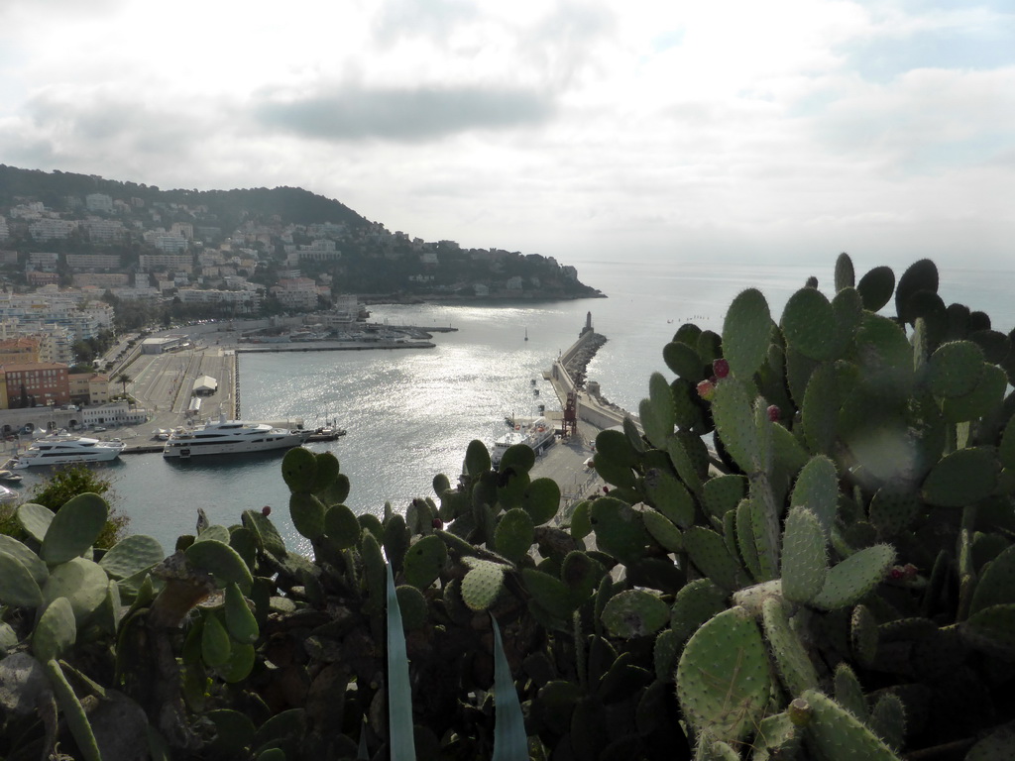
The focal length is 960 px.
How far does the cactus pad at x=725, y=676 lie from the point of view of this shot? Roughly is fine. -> about 2.13 metres
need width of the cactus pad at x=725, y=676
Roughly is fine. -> about 0.21 metres
